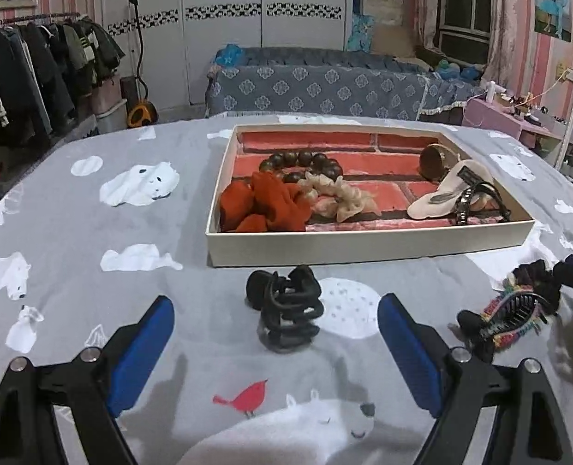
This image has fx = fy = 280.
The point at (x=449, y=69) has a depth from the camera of 211 centimetres.
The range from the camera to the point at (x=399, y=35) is 281 centimetres.
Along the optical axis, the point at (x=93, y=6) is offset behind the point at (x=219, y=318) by 169 centimetres.
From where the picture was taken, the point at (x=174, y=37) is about 251 centimetres away.
